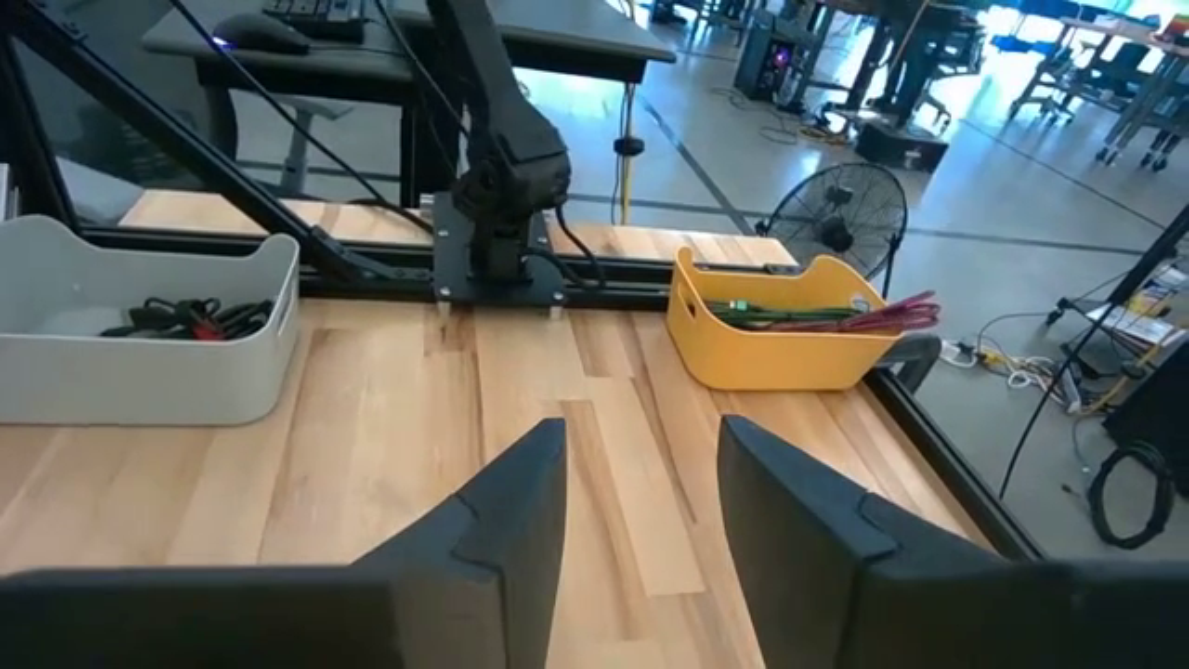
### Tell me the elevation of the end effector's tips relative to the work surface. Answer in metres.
0.268 metres

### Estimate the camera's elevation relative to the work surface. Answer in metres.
0.347 metres

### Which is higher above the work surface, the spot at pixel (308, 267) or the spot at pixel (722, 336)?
the spot at pixel (722, 336)

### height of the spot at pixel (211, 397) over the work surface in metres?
0.032 metres

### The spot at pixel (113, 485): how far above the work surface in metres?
0.000 metres

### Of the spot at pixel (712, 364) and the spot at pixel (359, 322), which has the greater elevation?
the spot at pixel (712, 364)

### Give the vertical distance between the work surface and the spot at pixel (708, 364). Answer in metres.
0.024 metres

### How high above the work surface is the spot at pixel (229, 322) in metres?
0.023 metres

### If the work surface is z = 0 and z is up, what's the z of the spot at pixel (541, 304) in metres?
0.019 metres

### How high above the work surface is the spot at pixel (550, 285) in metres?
0.023 metres

